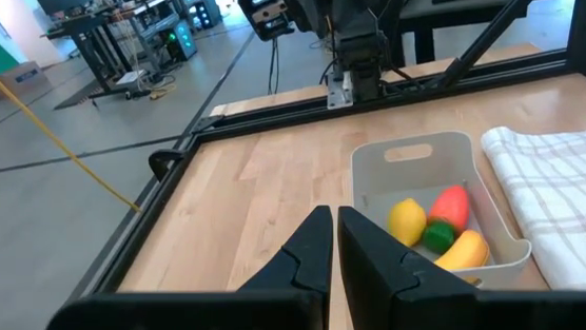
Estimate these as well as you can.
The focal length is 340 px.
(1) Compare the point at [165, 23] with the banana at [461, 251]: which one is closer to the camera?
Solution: The banana at [461, 251].
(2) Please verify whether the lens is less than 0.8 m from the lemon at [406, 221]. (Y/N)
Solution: Y.
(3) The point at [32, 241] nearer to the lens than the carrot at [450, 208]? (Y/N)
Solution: N.
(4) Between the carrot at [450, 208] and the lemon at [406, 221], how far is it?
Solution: 52 mm.
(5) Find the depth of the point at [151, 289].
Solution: 436 mm.
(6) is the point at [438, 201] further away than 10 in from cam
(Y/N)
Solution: Y.
